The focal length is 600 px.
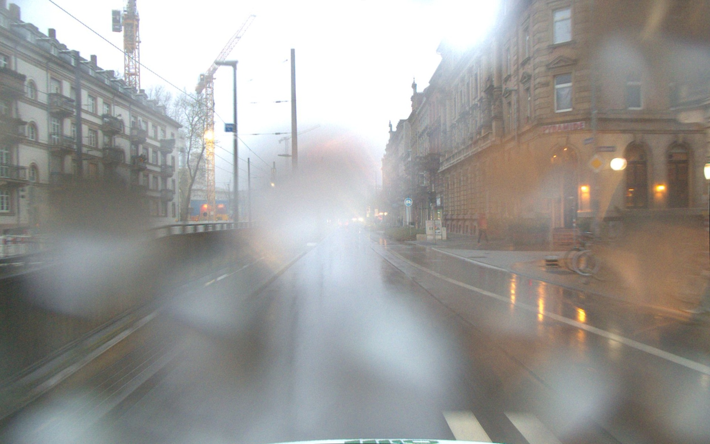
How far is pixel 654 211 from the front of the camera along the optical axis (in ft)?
103

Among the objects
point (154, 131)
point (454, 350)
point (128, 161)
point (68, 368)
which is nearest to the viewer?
point (68, 368)

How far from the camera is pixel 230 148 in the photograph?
14.3 m

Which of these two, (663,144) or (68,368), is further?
(663,144)

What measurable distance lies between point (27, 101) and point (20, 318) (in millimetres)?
49793

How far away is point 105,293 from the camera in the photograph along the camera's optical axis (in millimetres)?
5810

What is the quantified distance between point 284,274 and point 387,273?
3033cm

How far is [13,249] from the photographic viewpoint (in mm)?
25816

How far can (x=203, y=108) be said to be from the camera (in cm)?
1410

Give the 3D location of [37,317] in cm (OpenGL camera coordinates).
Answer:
(-245, -71, -452)

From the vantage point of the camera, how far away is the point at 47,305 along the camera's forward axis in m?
4.68

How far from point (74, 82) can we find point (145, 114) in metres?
19.0

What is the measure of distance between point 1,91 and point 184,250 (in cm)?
4185

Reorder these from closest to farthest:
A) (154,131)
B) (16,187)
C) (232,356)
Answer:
(232,356) → (16,187) → (154,131)

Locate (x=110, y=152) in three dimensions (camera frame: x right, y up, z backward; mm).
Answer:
(-25663, 6449, -61242)

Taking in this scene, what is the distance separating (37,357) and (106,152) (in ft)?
204

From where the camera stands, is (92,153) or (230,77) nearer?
(230,77)

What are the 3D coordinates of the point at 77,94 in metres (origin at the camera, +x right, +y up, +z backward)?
(-26.45, 10.98, -55.73)

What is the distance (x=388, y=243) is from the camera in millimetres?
46166

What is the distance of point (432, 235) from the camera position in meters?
45.2

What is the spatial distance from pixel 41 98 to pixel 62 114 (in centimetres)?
351

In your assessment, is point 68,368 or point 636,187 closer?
point 68,368

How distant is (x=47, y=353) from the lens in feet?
15.5
